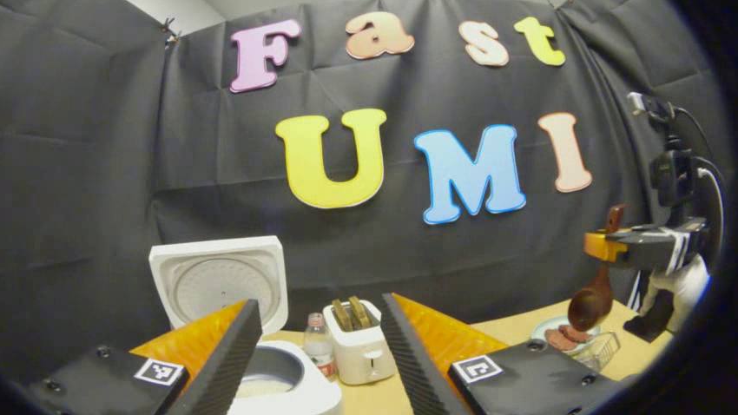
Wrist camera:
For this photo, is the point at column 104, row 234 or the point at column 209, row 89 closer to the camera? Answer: The point at column 104, row 234.
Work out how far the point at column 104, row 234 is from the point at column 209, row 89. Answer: 73 centimetres.
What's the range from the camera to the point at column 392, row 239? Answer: 86 centimetres.
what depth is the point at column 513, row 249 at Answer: 85 centimetres.
